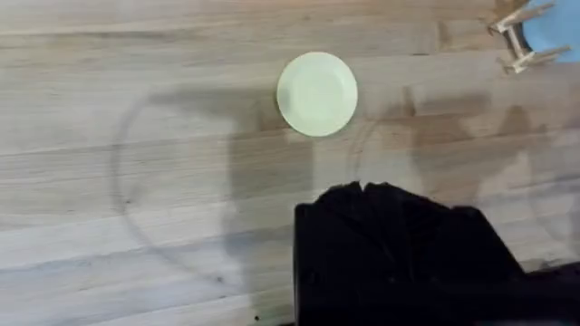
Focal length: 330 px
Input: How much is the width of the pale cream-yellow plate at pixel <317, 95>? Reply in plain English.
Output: Edge to edge, the pale cream-yellow plate at pixel <317, 95> spans 0.115 meters.
